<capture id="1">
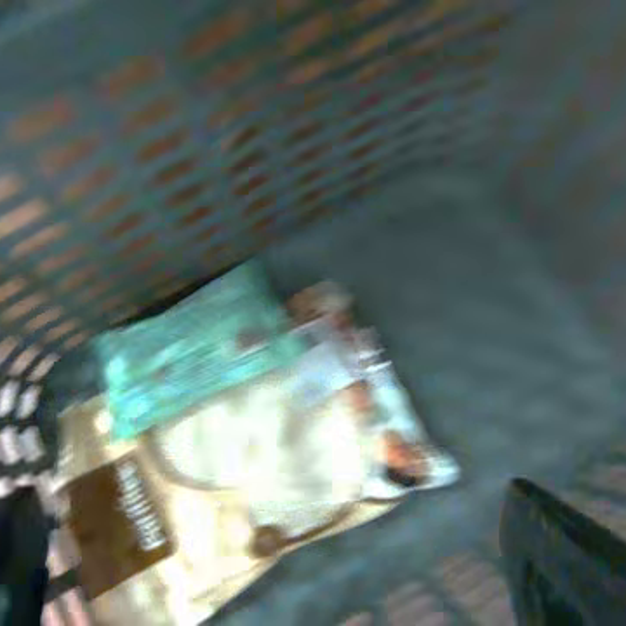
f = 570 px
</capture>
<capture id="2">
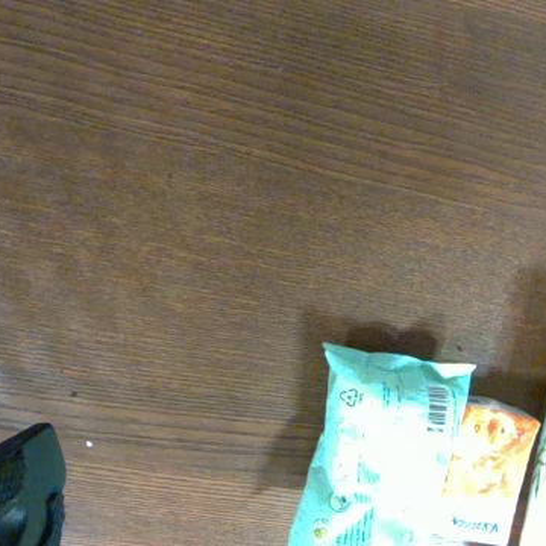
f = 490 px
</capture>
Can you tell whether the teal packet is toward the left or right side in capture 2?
right
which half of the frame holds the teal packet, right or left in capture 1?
left
